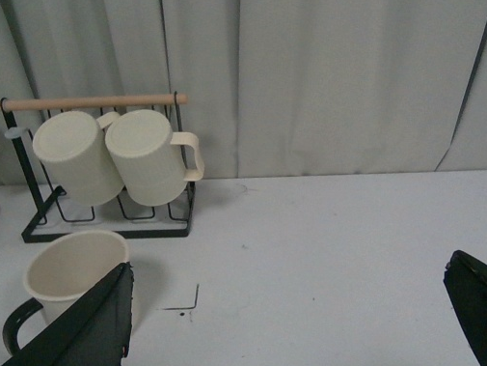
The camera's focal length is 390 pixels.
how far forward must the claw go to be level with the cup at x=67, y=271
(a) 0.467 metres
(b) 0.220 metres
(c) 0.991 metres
b
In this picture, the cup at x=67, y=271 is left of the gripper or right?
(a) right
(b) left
b
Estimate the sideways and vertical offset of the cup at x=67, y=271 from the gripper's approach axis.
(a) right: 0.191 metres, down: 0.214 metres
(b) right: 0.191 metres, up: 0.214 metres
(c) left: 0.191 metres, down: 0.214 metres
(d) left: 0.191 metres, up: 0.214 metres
c
